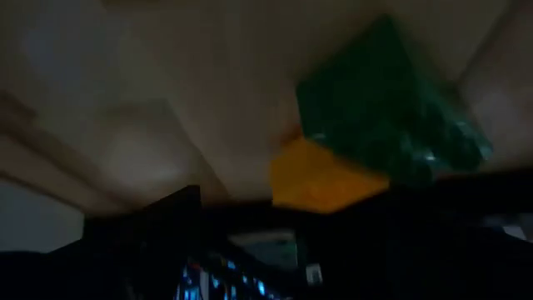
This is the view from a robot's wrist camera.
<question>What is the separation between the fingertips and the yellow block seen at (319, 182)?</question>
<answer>0.015 metres</answer>
